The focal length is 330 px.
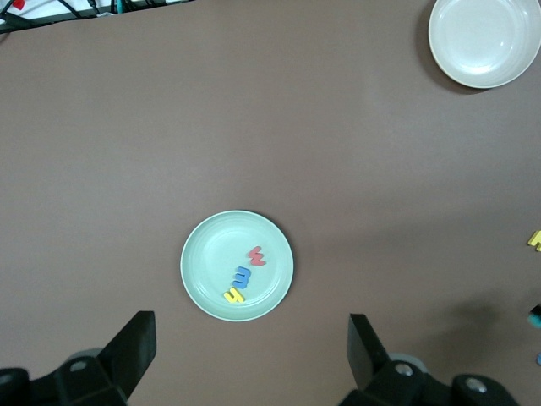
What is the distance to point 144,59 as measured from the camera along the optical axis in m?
0.580

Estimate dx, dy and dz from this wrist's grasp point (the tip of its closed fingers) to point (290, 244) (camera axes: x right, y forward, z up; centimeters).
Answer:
(4.2, 43.8, -0.8)

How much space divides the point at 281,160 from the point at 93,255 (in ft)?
1.262

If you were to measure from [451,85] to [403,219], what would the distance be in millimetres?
259

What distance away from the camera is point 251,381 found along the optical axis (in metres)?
0.615

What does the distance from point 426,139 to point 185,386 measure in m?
0.642

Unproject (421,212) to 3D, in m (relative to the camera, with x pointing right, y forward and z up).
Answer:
(0.274, 0.603, -0.011)

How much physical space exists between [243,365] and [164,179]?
0.376 meters

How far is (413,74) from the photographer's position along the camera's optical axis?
58.9cm

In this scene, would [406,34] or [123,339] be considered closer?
[123,339]

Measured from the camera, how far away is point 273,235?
0.589 meters

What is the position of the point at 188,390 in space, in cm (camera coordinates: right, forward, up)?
(-16.1, 61.5, -34.7)

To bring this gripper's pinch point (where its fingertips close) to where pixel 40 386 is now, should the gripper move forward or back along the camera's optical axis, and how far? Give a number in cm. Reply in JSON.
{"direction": "back", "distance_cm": 5.8}

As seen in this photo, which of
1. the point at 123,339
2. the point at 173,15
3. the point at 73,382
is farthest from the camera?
the point at 173,15

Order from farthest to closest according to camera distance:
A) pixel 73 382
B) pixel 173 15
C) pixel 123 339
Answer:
pixel 173 15 > pixel 123 339 > pixel 73 382

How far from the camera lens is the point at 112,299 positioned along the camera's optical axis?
602 millimetres

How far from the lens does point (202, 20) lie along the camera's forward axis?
578 mm

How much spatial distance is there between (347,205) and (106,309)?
0.486 meters

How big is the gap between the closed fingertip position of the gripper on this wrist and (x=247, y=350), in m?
0.495

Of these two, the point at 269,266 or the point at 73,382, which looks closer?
the point at 73,382

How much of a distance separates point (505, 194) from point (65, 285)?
83.1cm

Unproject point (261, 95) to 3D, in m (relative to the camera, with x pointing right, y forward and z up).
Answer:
(-0.021, 0.587, 0.200)

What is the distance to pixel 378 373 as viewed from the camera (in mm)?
107

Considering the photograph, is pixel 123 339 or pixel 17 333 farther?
pixel 17 333

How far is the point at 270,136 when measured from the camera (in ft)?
1.939

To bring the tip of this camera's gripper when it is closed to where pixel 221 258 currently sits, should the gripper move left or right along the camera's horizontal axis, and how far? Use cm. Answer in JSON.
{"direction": "left", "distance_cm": 8.4}

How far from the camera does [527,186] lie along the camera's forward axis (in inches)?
23.78
